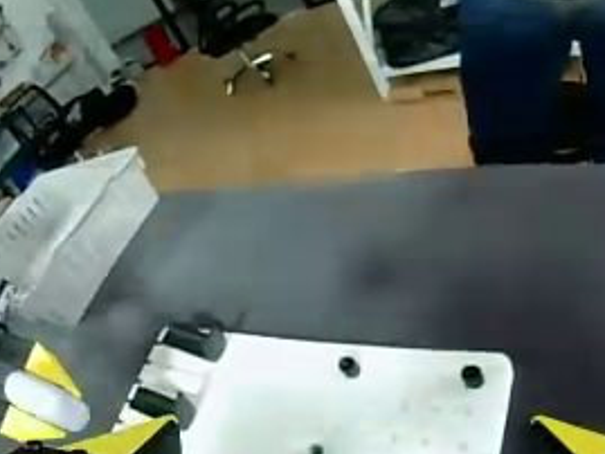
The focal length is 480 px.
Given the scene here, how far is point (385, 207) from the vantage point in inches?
16.02

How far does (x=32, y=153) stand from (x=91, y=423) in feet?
10.025

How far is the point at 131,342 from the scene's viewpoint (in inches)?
17.40

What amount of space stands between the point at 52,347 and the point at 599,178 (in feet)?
1.963

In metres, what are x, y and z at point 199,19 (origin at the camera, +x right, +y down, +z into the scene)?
(-0.650, -1.249, 2.637)

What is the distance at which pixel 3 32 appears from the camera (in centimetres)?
407.6

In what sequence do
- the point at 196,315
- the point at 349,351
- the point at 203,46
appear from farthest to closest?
the point at 203,46 → the point at 196,315 → the point at 349,351

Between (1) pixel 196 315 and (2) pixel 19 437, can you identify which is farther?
(1) pixel 196 315

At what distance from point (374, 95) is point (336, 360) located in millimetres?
2065

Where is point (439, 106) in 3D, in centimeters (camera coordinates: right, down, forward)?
(56.2, -51.3, 190.1)

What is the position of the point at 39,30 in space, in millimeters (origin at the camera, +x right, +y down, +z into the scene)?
(-3023, -2230, 4458)

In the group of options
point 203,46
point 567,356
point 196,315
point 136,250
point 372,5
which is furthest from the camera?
point 203,46

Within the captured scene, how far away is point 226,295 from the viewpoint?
1.386 feet

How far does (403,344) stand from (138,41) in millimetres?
5538

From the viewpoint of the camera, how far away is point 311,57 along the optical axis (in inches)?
116.78

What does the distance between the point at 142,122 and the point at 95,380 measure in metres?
3.567

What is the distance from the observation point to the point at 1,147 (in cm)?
372.8

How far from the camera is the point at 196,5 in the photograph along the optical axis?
258.9 cm

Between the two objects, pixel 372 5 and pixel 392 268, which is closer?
pixel 392 268

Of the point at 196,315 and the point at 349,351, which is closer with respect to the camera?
the point at 349,351

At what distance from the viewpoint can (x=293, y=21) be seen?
3823mm

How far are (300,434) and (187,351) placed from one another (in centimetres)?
12.4

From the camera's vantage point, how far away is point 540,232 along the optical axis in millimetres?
309
